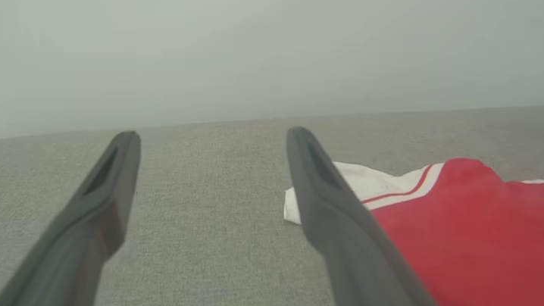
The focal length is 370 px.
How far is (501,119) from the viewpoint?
18.68 inches

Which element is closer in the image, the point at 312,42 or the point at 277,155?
the point at 277,155

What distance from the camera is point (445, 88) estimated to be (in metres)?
0.684

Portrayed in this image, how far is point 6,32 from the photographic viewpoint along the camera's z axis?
54.1cm

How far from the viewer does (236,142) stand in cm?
42.6

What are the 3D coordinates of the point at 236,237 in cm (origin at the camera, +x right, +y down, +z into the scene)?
(-2.8, 6.5, 29.6)

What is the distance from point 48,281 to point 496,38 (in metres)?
0.753

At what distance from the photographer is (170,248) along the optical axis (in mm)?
284

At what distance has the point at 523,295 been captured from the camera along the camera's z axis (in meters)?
0.208

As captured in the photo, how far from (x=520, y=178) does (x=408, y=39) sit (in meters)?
0.343

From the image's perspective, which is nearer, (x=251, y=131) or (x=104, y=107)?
(x=251, y=131)

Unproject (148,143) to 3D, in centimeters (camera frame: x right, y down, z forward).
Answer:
(-14.7, -1.1, 42.9)

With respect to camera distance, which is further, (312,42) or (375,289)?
(312,42)

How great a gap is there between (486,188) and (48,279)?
0.298 m

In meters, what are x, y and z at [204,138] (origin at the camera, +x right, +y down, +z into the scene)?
(-0.079, -0.017, 0.435)

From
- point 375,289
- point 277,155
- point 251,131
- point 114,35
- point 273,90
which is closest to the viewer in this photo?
point 375,289

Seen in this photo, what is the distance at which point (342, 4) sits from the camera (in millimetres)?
585

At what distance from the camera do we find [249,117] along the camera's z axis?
66.7 cm

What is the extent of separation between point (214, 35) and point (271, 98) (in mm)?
150

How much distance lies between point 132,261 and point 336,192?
23.4 cm

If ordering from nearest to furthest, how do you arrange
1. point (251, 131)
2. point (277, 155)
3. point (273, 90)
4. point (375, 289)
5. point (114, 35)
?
point (375, 289), point (277, 155), point (251, 131), point (114, 35), point (273, 90)

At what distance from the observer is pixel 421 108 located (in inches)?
27.49

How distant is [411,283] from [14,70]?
0.706 meters
